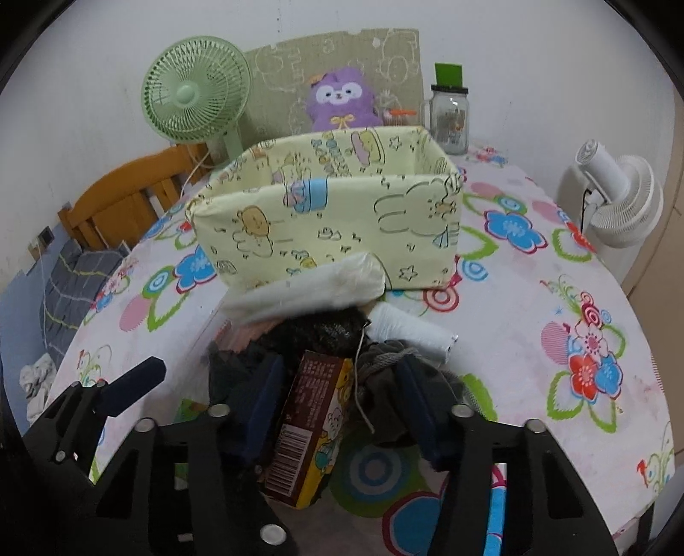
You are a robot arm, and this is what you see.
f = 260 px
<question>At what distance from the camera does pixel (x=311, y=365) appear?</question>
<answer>12.0cm</answer>
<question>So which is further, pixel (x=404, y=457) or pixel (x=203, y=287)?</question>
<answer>pixel (x=203, y=287)</answer>
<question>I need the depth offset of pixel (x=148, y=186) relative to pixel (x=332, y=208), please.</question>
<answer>45.8cm</answer>
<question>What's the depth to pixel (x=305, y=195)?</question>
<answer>15.0cm</answer>
